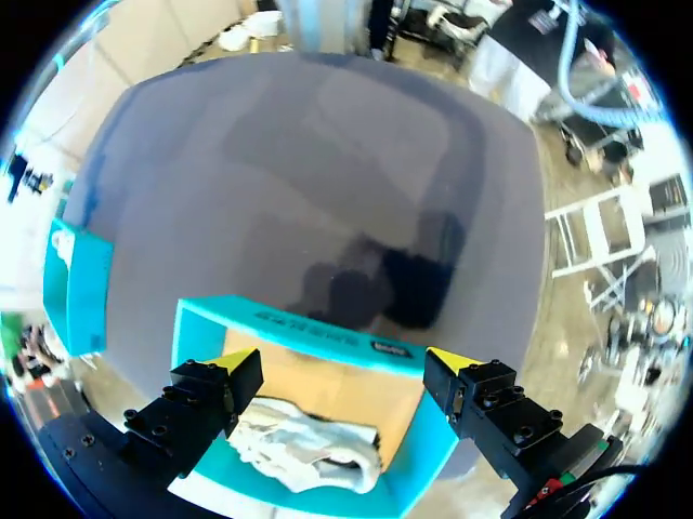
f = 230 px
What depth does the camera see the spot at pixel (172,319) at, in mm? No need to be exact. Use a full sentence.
The depth of the spot at pixel (172,319) is 345 millimetres.
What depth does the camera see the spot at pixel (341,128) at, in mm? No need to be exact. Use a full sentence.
The depth of the spot at pixel (341,128) is 385 millimetres.
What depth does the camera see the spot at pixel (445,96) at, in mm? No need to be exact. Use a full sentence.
The depth of the spot at pixel (445,96) is 404 millimetres.
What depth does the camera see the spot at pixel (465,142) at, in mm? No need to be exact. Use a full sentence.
The depth of the spot at pixel (465,142) is 390 millimetres.
